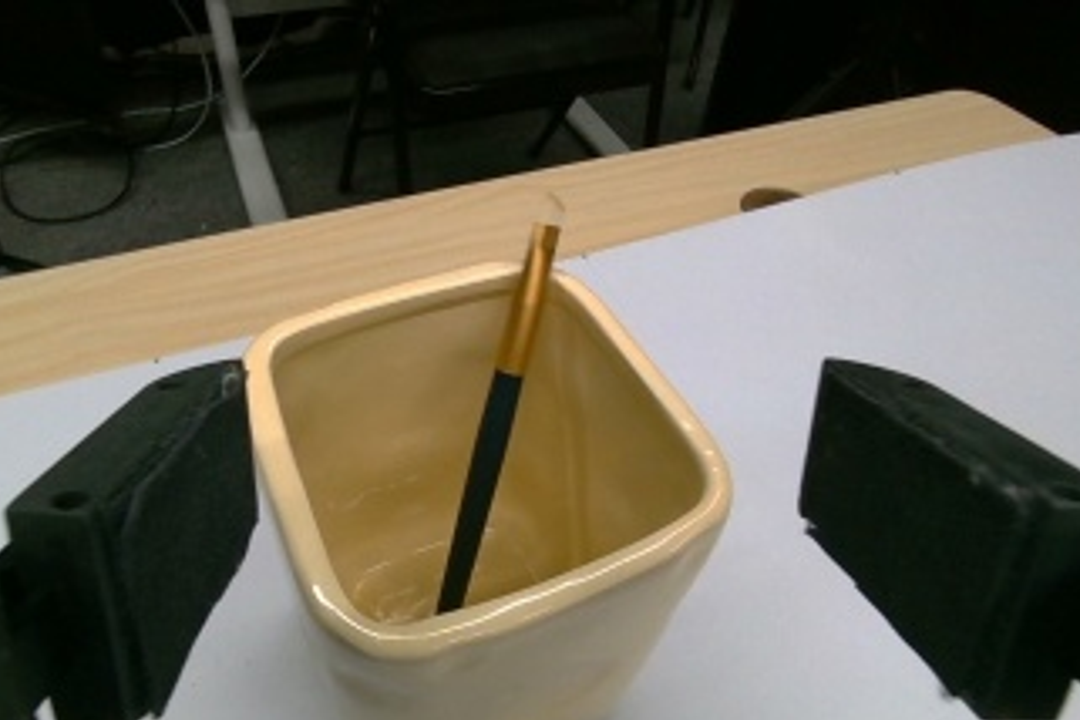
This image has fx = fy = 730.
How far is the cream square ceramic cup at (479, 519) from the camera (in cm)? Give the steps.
Actual size ≈ 8.1 cm
Opposite edges: (296, 581), (711, 442)
Size in the image = √((711 - 296)² + (581 - 442)²) = 438 px
Depth = focal length · actual size / size in the image = 730 · 8.1 / 438 = 13.5 cm
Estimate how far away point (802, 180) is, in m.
0.45
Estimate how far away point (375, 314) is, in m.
0.17
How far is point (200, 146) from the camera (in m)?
1.54
